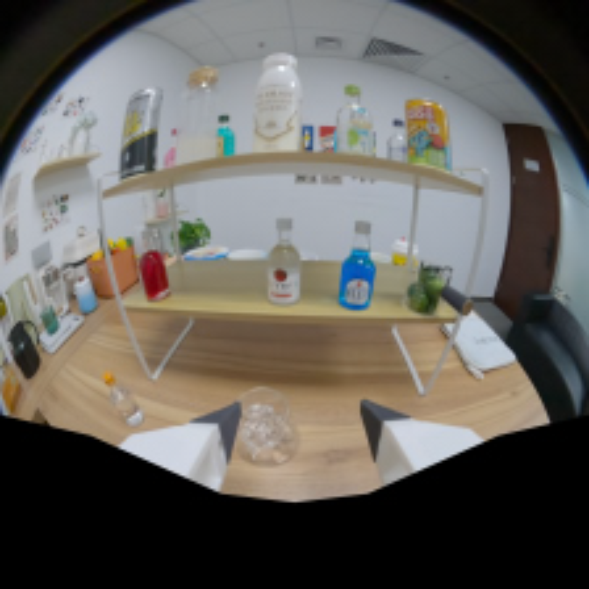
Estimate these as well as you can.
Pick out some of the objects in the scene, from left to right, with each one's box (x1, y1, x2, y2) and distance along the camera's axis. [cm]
two-tier wooden shelf: [97, 153, 489, 379], 31.1 cm
red liquid bottle: [139, 229, 171, 302], 27.2 cm
clear glass with ice: [237, 387, 297, 465], 21.9 cm
clear liquor bottle: [268, 218, 300, 305], 24.7 cm
clear liquor bottle: [337, 84, 373, 155], 17.5 cm
blue liquor bottle: [339, 221, 376, 310], 24.3 cm
clear liquor bottle: [387, 118, 408, 163], 25.8 cm
white cloth: [442, 313, 515, 379], 39.0 cm

